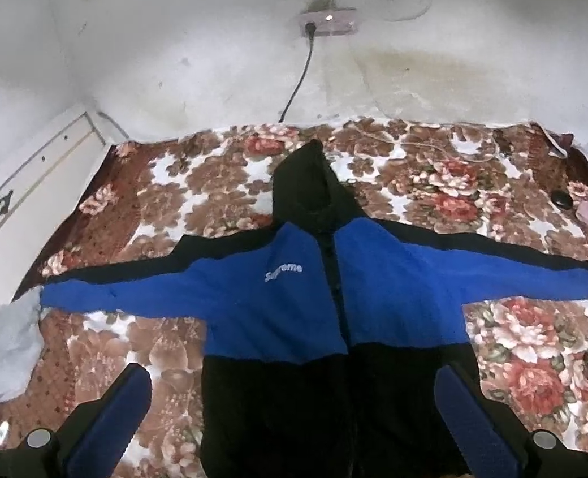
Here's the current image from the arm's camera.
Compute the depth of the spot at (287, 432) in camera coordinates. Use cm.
48.3 centimeters, roughly.

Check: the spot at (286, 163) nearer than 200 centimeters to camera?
Yes

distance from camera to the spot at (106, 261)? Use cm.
Roughly 85.0 centimeters from the viewpoint.

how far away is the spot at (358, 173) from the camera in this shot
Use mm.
It's 1071 millimeters away.

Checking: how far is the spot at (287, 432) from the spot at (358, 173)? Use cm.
Looks like 80.5 centimeters.

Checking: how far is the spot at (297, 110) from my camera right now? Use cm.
About 120.5 centimeters from the camera.

